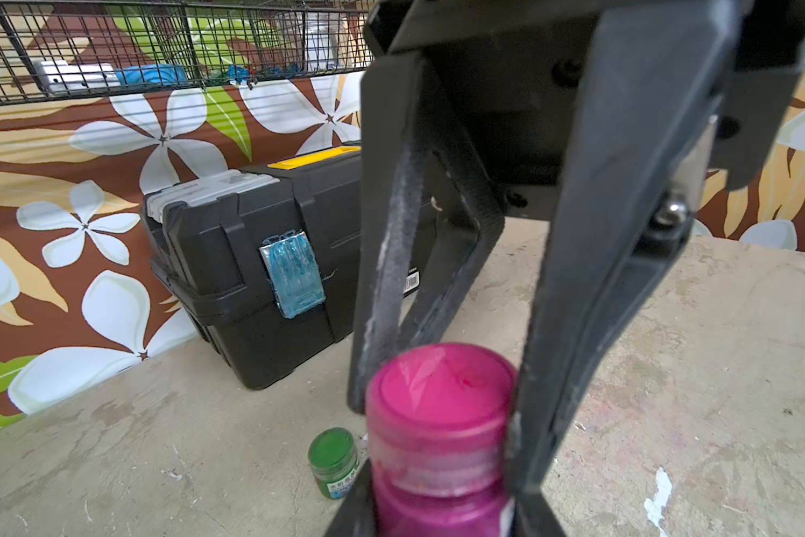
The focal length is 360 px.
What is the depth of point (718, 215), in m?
0.609
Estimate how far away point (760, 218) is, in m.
0.569
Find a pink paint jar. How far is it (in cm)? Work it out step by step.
Position in the image: (438, 397)
Endpoints: (373, 465), (501, 468)
Span in the image = √((501 − 373)² + (468 − 465)²) = 128 px
Real span ≈ 2.4 cm
Depth = focal length × real span / span in the image = 360 × 2.4 / 128 = 6.8 cm
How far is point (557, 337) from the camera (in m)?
0.061
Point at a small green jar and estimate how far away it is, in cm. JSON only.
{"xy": [334, 460], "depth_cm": 25.9}
